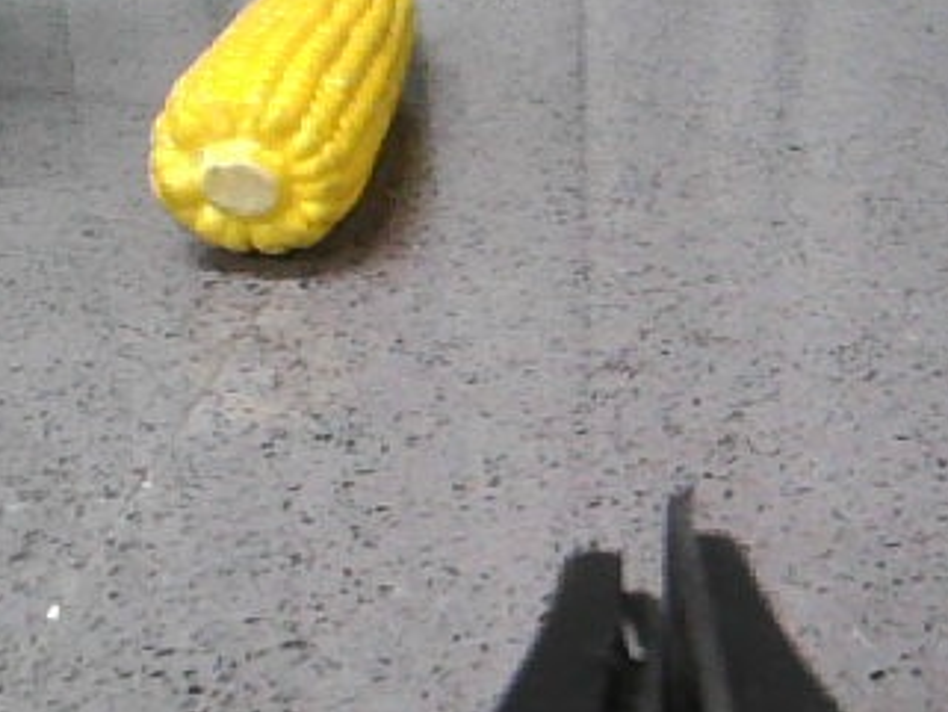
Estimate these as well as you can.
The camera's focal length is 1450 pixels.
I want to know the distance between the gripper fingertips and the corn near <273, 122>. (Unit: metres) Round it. 0.24 metres
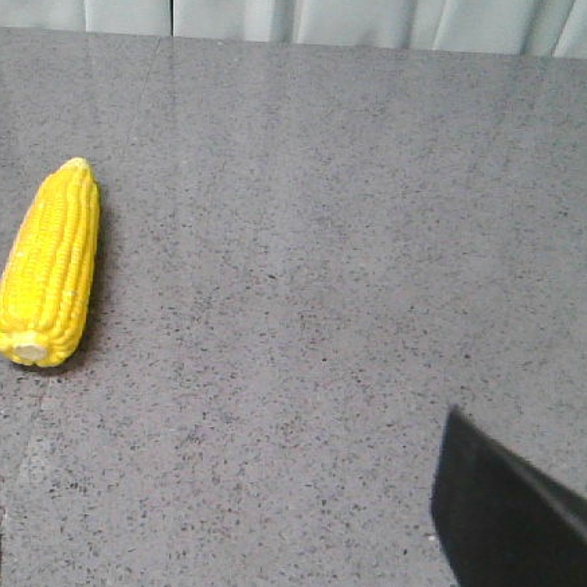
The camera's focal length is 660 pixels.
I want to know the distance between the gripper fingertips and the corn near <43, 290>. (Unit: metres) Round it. 0.26 metres
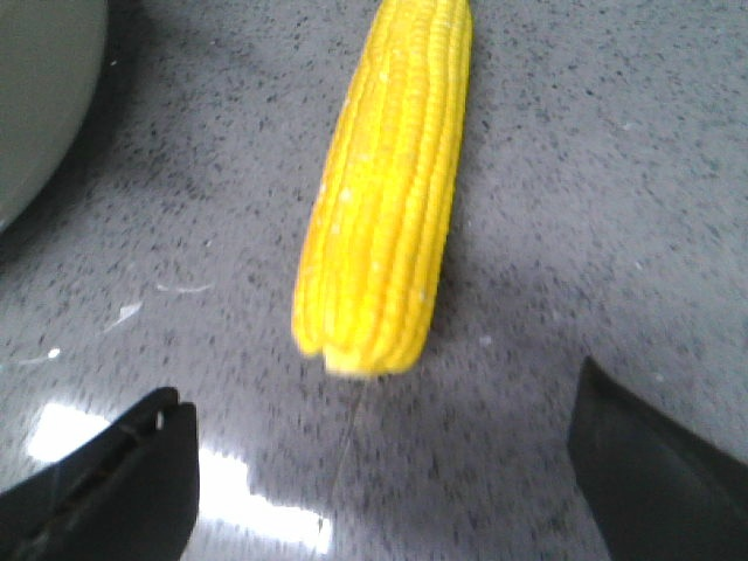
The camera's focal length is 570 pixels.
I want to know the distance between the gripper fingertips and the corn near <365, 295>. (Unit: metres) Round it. 0.08 metres
